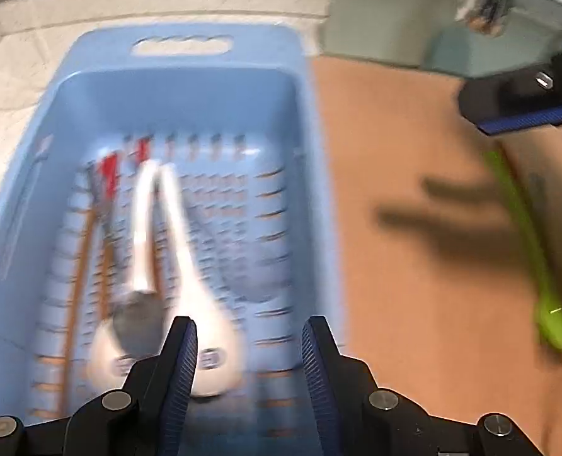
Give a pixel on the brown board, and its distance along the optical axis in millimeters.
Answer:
(434, 300), 226 millimeters

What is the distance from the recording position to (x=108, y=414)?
0.227ft

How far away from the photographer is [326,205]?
0.616ft

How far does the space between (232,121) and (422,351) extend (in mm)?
204

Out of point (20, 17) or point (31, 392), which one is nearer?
point (31, 392)

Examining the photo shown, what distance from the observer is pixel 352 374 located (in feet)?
0.290

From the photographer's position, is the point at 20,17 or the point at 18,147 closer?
the point at 18,147

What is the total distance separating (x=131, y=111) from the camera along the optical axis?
262 millimetres

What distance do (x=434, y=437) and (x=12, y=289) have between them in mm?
206

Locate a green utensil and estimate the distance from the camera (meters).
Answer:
(532, 250), 0.252 meters

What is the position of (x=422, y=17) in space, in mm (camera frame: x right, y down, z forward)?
(155, -223, 352)

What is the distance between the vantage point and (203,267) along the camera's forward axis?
0.796ft

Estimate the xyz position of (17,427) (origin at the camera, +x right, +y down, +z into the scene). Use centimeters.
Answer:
(-5.5, 4.3, 6.0)

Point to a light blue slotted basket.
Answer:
(68, 162)

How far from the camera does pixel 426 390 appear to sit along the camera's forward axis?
0.647ft

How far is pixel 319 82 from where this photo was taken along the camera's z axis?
32.5 centimetres

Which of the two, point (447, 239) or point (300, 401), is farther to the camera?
point (447, 239)

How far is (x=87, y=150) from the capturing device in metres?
0.266

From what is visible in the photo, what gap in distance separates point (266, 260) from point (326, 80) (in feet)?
0.587

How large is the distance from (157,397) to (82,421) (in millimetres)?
19
